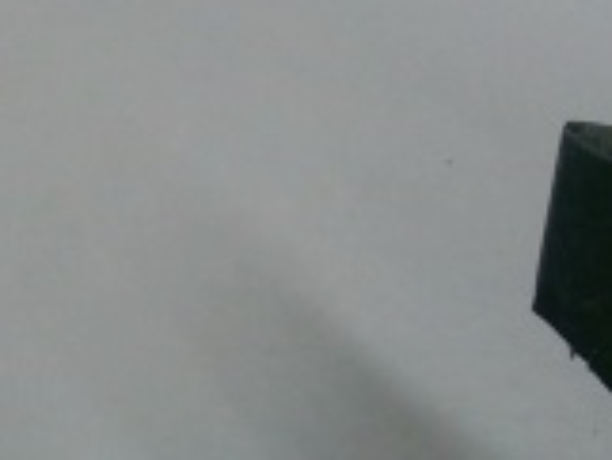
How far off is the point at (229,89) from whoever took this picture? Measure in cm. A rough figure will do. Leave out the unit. 19
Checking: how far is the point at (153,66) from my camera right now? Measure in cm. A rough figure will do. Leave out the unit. 20
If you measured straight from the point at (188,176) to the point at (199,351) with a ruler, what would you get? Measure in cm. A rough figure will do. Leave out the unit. 4
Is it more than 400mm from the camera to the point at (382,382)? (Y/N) N
